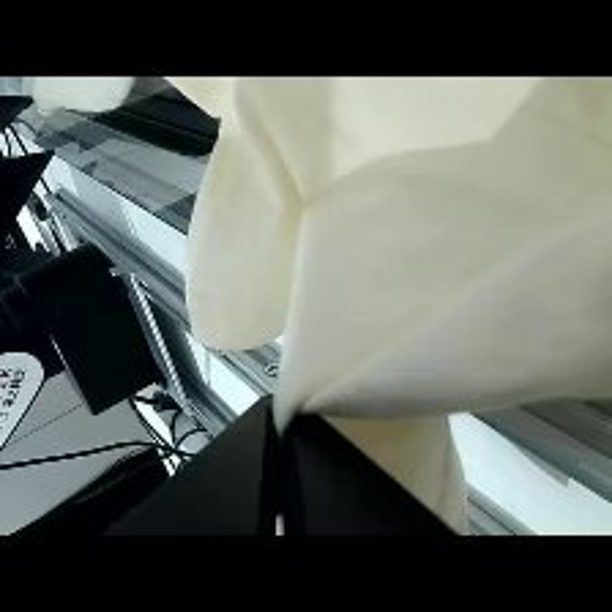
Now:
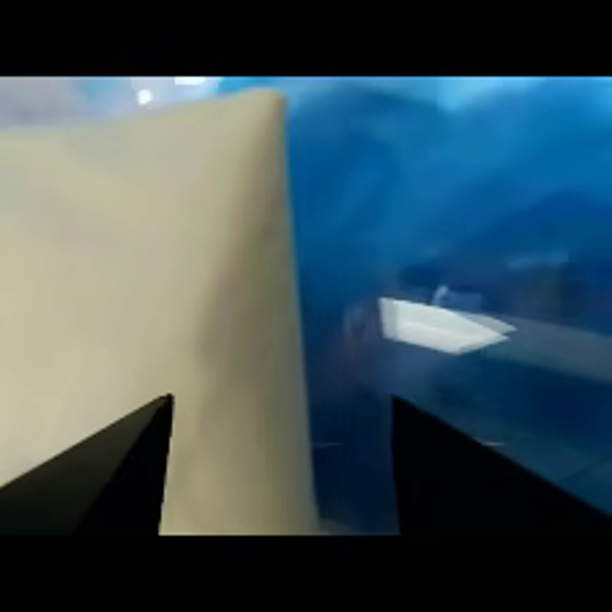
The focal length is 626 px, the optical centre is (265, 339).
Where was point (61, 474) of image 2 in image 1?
on the gripper
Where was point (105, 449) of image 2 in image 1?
on the gripper
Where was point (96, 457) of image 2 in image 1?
on the gripper
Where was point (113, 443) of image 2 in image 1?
on the gripper
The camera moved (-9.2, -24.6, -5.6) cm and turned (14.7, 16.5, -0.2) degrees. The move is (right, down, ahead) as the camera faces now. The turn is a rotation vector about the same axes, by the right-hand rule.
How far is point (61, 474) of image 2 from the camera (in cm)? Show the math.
Match in image 1: it moves with the camera, so can't triangulate
Depth by eye ≈ 11.7 cm
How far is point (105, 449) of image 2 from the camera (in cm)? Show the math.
Match in image 1: it moves with the camera, so can't triangulate
Depth by eye ≈ 12.9 cm
